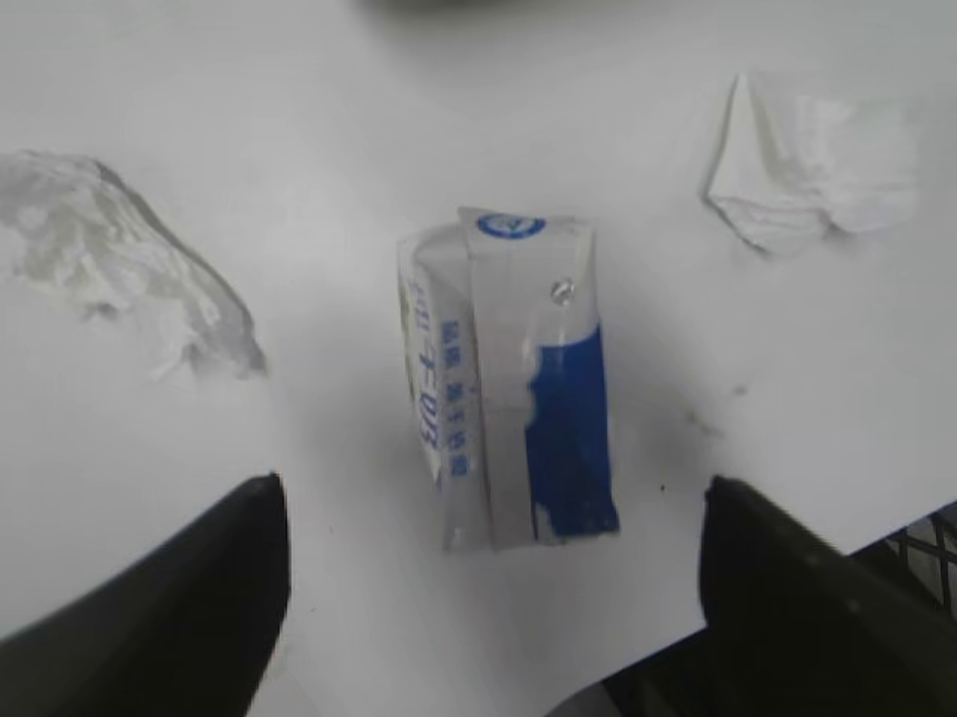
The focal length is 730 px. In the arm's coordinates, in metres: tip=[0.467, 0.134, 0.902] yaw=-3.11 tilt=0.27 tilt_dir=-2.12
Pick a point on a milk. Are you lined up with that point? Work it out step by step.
Milk: pixel (510, 395)
Going straight down, the gripper lands at: (470, 472)
Gap right in the picture: about 0.009 m
Gap up in the picture: about 0.017 m
Picture right, in the arm's axes = (cos(yaw), sin(yaw)) = (cos(-3.11), sin(-3.11)) = (-1.000, -0.032)
Picture up, in the arm's axes = (-sin(yaw), cos(yaw)) = (0.032, -1.000)
Move = gap right * picture right + gap up * picture up = 0.009 * (-1.000, -0.032) + 0.017 * (0.032, -1.000) = (-0.008, -0.017) m
Goal = tip + move = (0.467, 0.134) + (-0.008, -0.017) = (0.459, 0.117) m
Distance to move = sqrt((-0.008)^2 + (-0.017)^2) = 0.019 m
Lined up (within 0.02 m)? 0.019 < 0.02, so yes
